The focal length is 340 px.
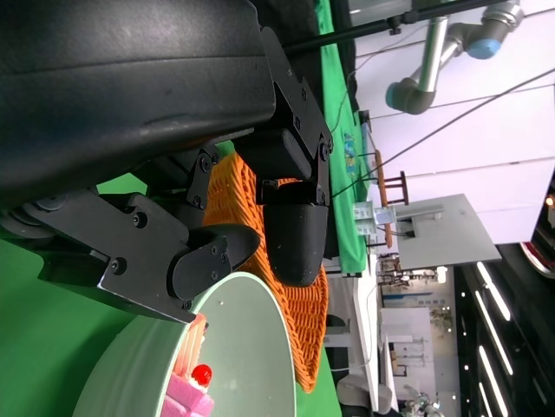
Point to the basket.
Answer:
(295, 321)

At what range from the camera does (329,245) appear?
999mm

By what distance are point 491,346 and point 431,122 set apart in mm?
4803

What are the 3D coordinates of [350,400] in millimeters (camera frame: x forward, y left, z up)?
(1664, -333, -943)

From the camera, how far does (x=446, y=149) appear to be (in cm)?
190.5

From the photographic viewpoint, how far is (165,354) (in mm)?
174

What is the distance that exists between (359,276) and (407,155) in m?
1.165

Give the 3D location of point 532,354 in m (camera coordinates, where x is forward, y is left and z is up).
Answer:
(4.738, -3.505, -2.050)

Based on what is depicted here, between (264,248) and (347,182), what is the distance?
67.5cm

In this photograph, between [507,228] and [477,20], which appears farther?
[507,228]

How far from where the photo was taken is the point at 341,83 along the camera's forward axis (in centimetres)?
94.6

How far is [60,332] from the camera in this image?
0.670ft

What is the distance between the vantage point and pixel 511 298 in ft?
16.825

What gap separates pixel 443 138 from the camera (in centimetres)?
188.6

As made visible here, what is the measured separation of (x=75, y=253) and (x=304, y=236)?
0.077 metres

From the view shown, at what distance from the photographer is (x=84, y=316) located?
221mm

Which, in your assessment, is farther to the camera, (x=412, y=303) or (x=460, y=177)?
(x=412, y=303)

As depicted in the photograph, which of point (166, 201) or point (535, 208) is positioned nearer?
point (166, 201)
